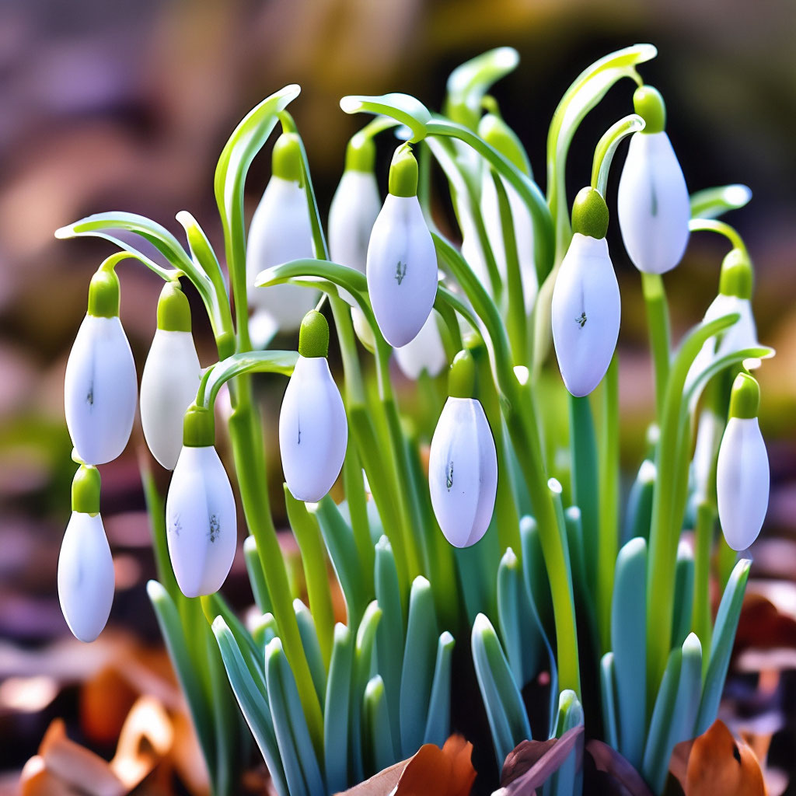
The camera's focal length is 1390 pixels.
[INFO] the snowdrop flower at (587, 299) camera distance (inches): 6.8
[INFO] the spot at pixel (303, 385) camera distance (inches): 7.0
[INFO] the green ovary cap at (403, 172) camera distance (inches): 6.8
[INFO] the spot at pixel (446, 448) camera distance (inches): 7.0
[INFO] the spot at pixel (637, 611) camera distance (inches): 8.2
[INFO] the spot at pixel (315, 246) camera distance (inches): 8.1
